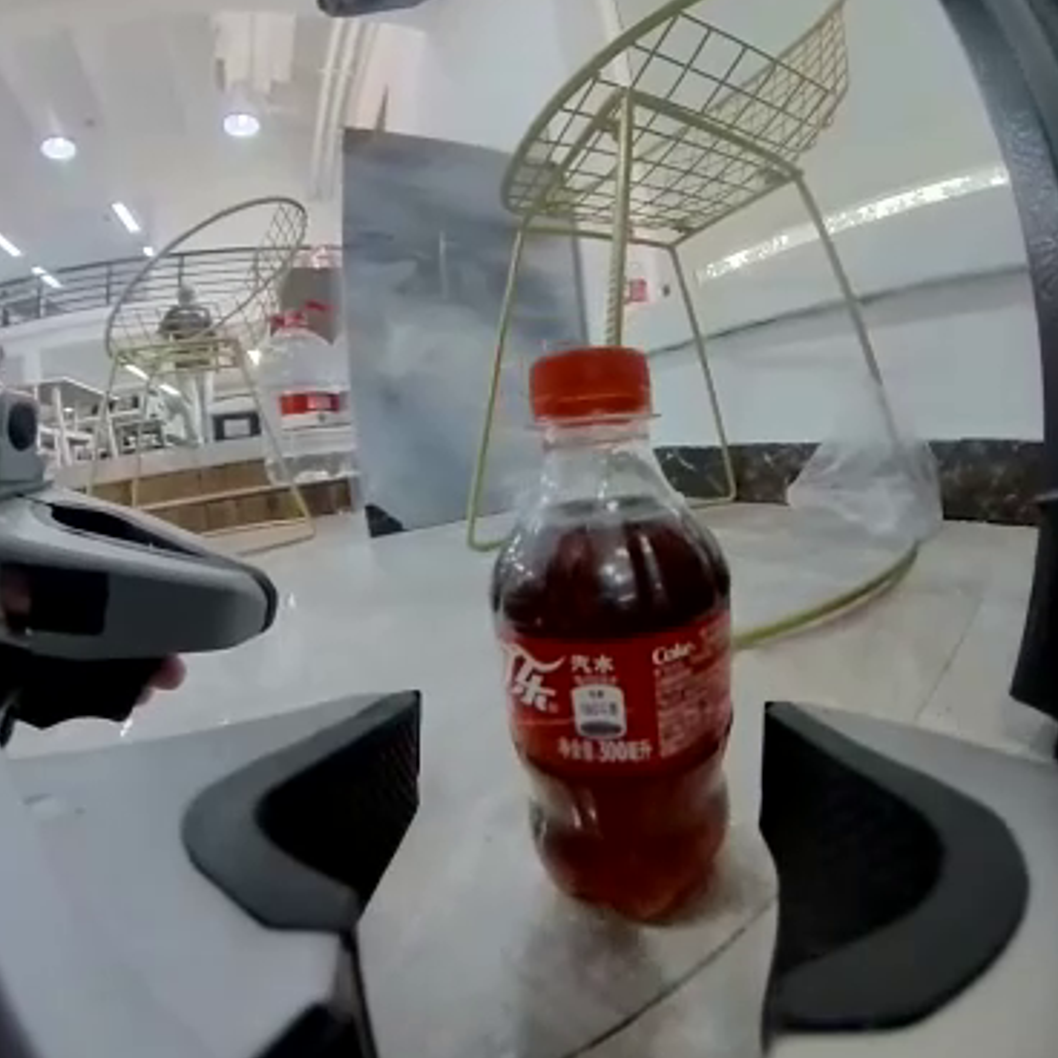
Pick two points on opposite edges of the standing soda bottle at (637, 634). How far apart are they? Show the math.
Physical size ≈ 4.9 cm
Edges: (499, 639), (729, 631)
Apparent size = sqrt((729 - 499)^2 + (639 - 631)^2) = 230 px
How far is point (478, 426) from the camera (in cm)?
82.4
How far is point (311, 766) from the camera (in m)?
0.047
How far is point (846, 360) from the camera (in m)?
0.519
